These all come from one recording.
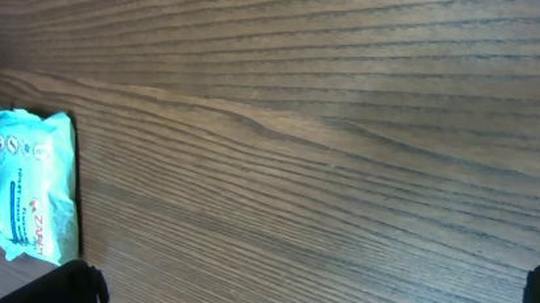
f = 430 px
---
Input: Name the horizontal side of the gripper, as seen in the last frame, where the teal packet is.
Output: Left.
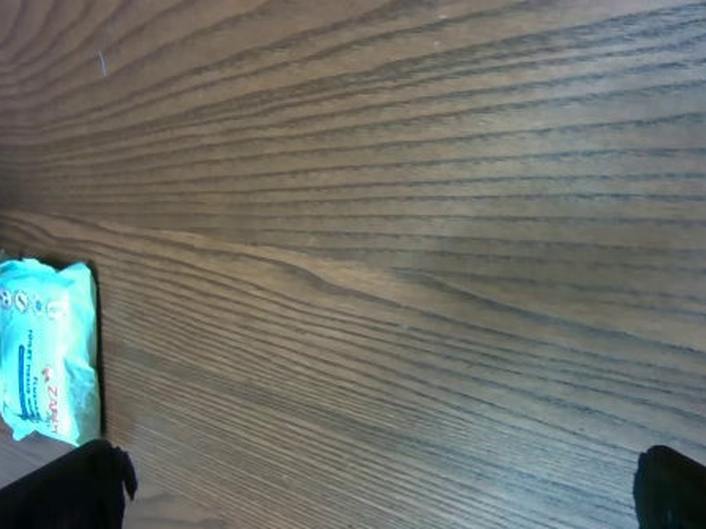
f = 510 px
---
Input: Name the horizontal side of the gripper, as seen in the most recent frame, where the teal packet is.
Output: Left.
